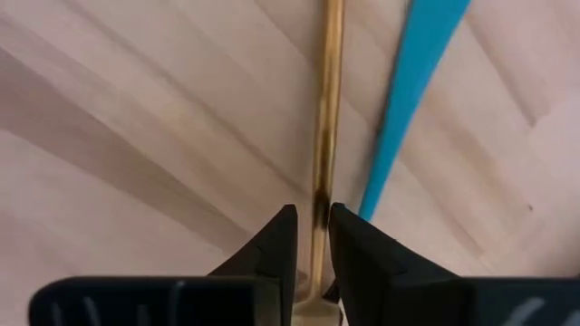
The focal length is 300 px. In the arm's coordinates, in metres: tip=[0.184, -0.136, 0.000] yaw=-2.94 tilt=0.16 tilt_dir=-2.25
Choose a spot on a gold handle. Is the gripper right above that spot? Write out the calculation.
Gold handle: pixel (322, 194)
Going straight down, the gripper lands at: (312, 206)
Gap right in the picture ≈ 0.003 m
Gap up in the picture ≈ 0.005 m
Picture right, in the arm's axes = (cos(yaw), sin(yaw)) = (cos(-2.94), sin(-2.94)) = (-0.980, -0.200)
Picture up, in the arm's axes = (-sin(yaw), cos(yaw)) = (0.200, -0.980)
Move = gap right * picture right + gap up * picture up = 0.003 * (-0.980, -0.200) + 0.005 * (0.200, -0.980) = (-0.002, -0.005) m
New position = tip + move = (0.184, -0.136) + (-0.002, -0.005) = (0.182, -0.141) m
Distance to move = sqrt((-0.002)^2 + (-0.005)^2) = 0.005 m
Lined up (within 0.02 m)? 0.005 < 0.02, so yes
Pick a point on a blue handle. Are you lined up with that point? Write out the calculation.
Blue handle: pixel (408, 100)
Going straight down, the gripper lands at: (312, 206)
Gap right in the picture ≈ 0.038 m
Gap up in the picture ≈ 0.040 m
Picture right, in the arm's axes = (cos(yaw), sin(yaw)) = (cos(-2.94), sin(-2.94)) = (-0.980, -0.200)
Picture up, in the arm's axes = (-sin(yaw), cos(yaw)) = (0.200, -0.980)
Move = gap right * picture right + gap up * picture up = 0.038 * (-0.980, -0.200) + 0.040 * (0.200, -0.980) = (-0.029, -0.047) m
New position = tip + move = (0.184, -0.136) + (-0.029, -0.047) = (0.155, -0.183) m
Distance to move = sqrt((-0.029)^2 + (-0.047)^2) = 0.055 m
Lined up (within 0.02 m)? 0.055 >= 0.02, so no
